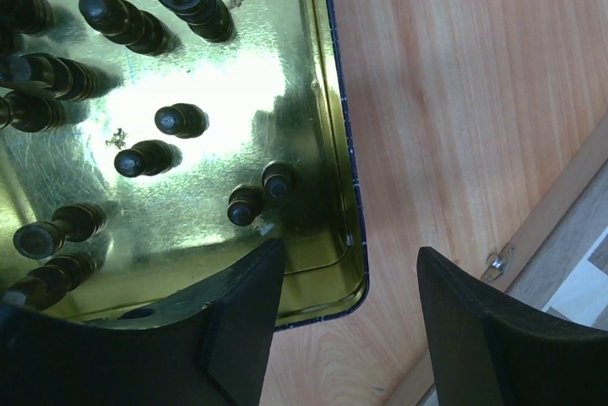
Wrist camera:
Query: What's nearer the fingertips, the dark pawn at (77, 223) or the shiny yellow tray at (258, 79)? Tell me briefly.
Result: It's the shiny yellow tray that's closer.
